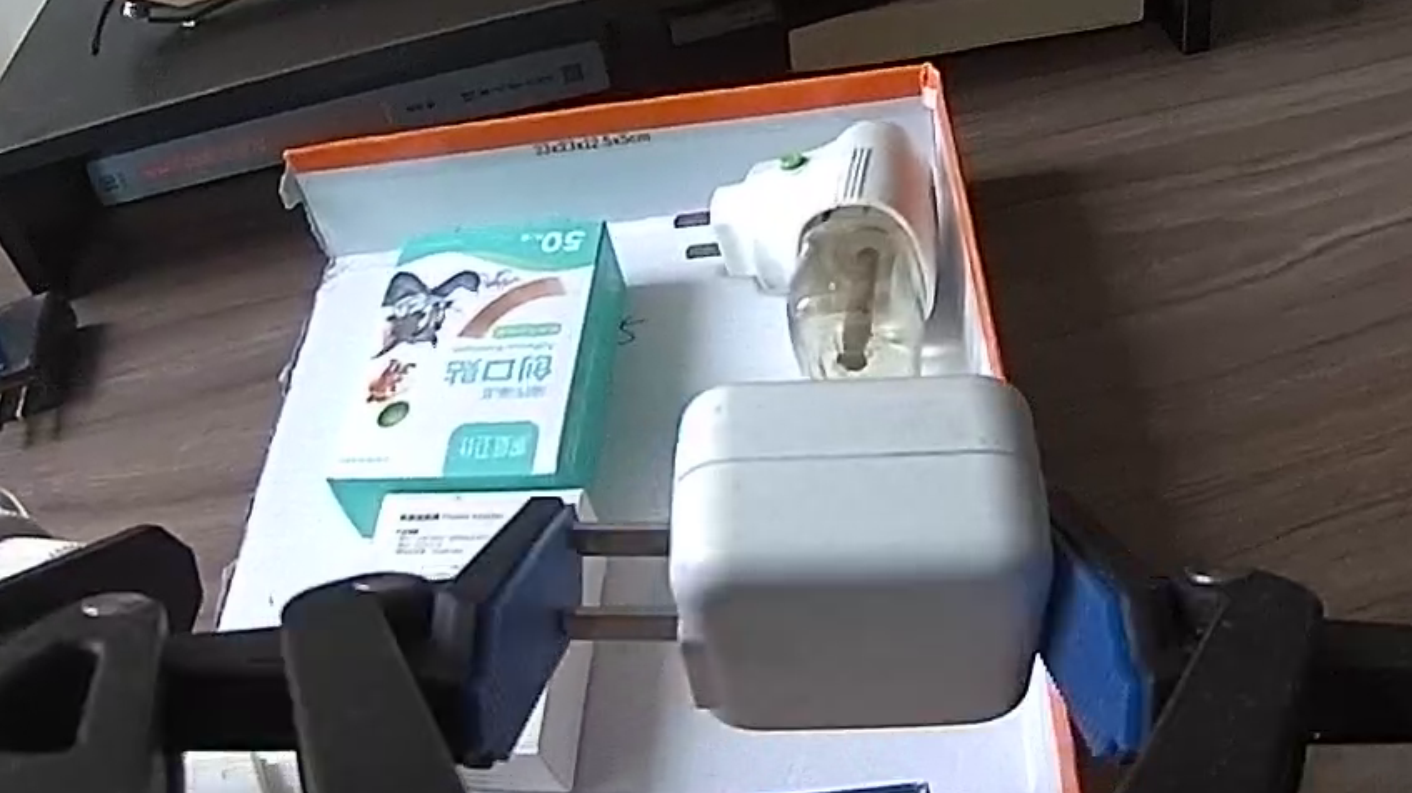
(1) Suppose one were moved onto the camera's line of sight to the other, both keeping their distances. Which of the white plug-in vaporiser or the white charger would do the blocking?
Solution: the white charger
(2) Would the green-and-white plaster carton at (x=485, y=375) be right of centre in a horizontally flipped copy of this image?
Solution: yes
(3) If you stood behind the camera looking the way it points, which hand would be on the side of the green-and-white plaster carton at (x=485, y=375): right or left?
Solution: left
